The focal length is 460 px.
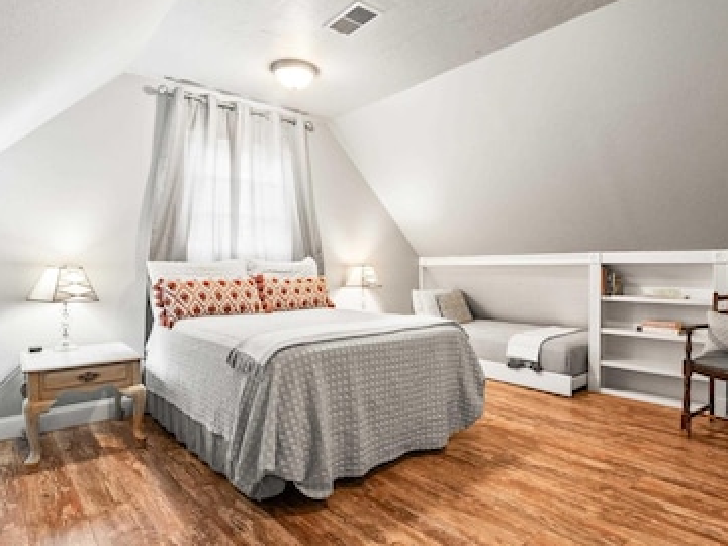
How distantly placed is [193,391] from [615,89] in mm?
3072

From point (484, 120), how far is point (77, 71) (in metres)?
2.53

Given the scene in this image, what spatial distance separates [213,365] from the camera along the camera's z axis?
255 cm

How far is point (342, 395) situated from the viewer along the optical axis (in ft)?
7.51

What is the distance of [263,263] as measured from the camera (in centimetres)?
399

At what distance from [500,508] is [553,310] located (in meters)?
2.70

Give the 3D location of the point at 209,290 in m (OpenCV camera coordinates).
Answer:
(-1.07, 0.13, 3.41)

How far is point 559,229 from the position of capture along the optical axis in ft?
12.5

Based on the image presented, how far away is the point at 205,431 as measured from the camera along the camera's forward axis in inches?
103

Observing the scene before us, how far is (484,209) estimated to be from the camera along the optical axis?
4151 mm

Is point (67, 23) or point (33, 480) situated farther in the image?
point (33, 480)

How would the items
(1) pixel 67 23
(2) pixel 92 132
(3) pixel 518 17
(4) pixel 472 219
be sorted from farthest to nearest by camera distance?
(4) pixel 472 219, (2) pixel 92 132, (3) pixel 518 17, (1) pixel 67 23

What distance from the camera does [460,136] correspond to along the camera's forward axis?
3.65 m

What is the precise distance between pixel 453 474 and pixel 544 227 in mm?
2415

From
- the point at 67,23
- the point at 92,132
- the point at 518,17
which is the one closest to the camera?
the point at 67,23

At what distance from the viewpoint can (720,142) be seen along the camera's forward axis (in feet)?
8.36

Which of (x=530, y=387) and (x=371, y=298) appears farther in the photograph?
(x=371, y=298)

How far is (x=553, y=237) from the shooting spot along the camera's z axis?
3.94 meters

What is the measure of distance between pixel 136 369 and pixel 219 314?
2.13 feet

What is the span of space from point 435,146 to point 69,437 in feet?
11.1

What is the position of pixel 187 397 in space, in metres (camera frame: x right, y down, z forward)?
(-1.00, 0.73, 2.77)

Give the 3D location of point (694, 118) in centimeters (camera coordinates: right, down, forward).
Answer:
(198, -92, 253)
